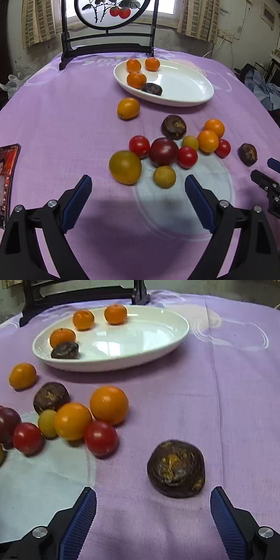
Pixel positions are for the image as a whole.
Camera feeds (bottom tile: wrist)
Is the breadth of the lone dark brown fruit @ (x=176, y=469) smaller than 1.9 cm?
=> No.
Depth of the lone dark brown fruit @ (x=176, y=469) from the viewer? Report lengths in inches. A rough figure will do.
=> 6
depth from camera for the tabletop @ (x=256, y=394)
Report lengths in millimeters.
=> 234
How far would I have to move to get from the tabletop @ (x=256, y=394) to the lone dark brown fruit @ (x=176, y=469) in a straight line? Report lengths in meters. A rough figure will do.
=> 0.16
